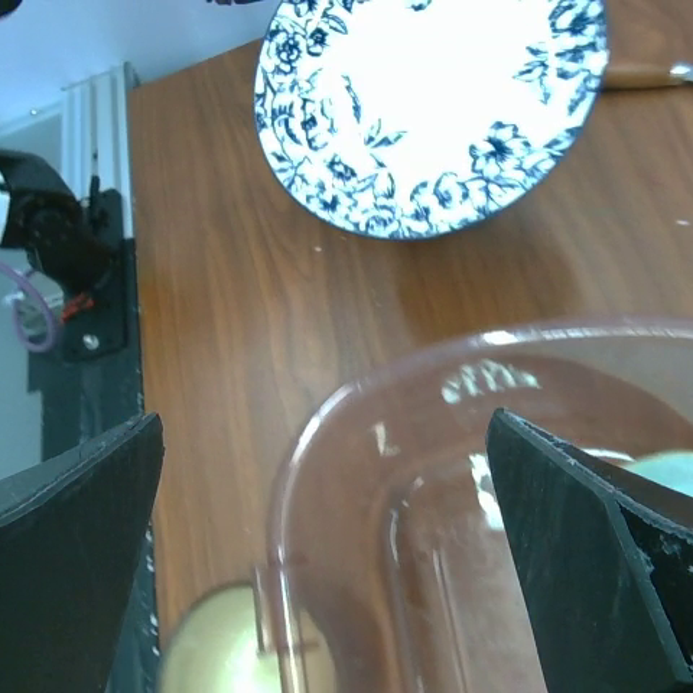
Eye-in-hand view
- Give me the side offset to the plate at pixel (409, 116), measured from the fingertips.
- Should be 5.2 cm to the right.
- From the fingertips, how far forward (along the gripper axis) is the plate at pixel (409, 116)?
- Around 26.3 cm to go.
